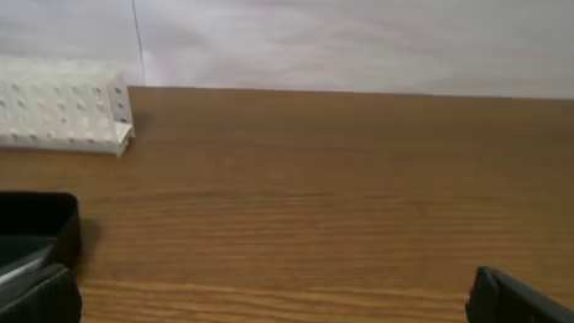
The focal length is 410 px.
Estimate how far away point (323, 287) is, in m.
0.32
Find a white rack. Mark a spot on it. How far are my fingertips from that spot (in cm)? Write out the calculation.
Where the fingertips would meet: pixel (274, 290), depth ≈ 9.9 cm
White rack: pixel (34, 104), depth ≈ 45.2 cm
Ahead = object depth - fingertip depth = 45.2 - 9.9 = 35.3 cm
Right of the fingertips ≈ -26.8 cm
Down from the fingertips ≈ -10.0 cm
Distance = sqrt(ahead^2 + right^2 + down^2) = sqrt(35.3^2 + (-26.8)^2 + (-10.0)^2) = 45.4 cm
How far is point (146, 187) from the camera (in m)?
0.42
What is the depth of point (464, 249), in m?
0.35
